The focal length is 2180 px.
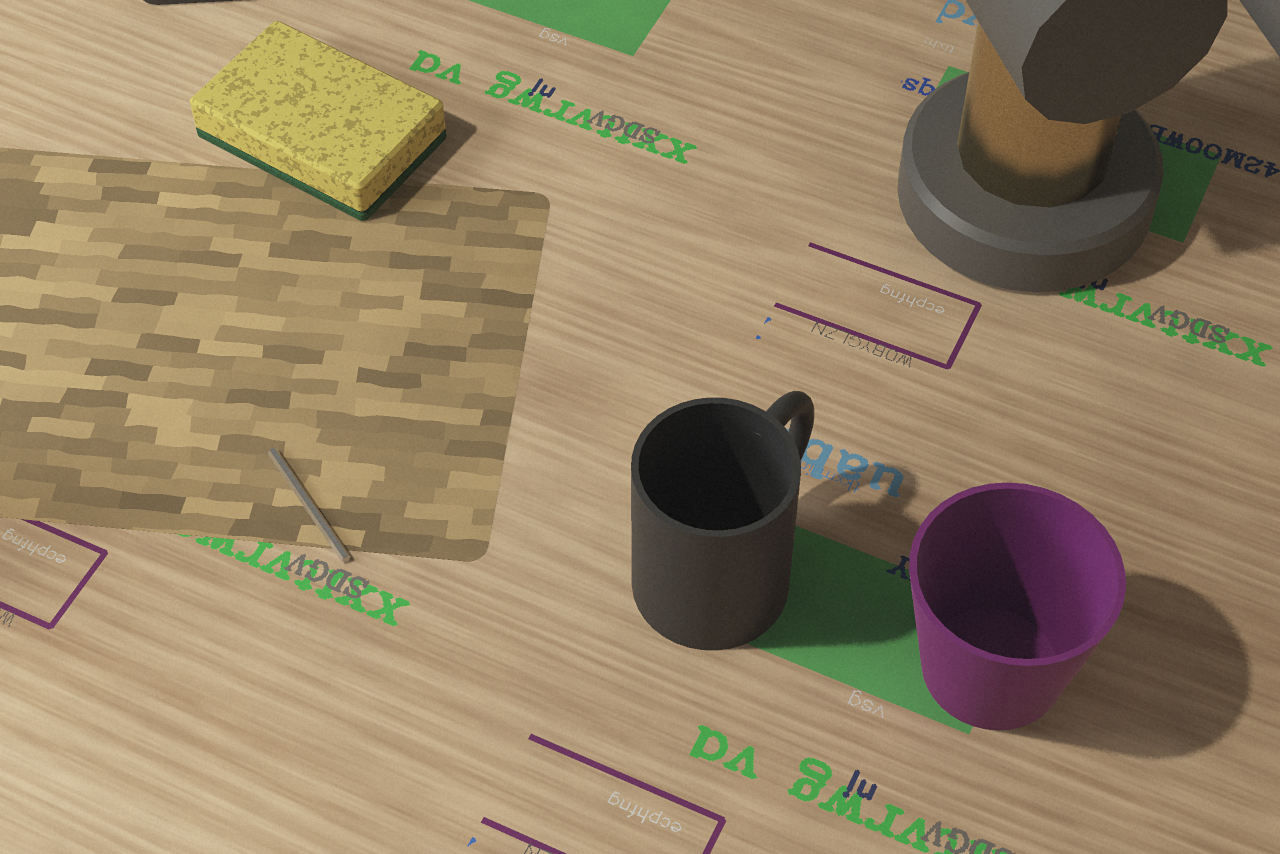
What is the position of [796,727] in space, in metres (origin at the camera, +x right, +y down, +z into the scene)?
(0.065, 0.125, 0.905)

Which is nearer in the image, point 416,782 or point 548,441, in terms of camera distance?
point 416,782

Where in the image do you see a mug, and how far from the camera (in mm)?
(716, 489), 944 mm

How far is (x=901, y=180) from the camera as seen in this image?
1061mm

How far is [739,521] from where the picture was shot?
959 mm

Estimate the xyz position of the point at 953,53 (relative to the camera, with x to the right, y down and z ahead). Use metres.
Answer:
(0.164, -0.195, 1.137)

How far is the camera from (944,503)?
87.9 centimetres

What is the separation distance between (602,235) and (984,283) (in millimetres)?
186

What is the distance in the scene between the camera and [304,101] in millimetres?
1080

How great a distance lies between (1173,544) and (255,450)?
41.2 cm

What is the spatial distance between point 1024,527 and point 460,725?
0.812 ft

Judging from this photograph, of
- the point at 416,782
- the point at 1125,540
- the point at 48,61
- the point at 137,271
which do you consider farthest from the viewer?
the point at 48,61

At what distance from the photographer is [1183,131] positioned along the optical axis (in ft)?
3.623

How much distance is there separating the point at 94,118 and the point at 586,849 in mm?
478

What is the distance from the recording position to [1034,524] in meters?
0.895

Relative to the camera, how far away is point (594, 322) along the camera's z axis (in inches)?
40.62

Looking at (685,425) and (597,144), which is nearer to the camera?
(685,425)

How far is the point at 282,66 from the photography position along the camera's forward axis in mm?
1094
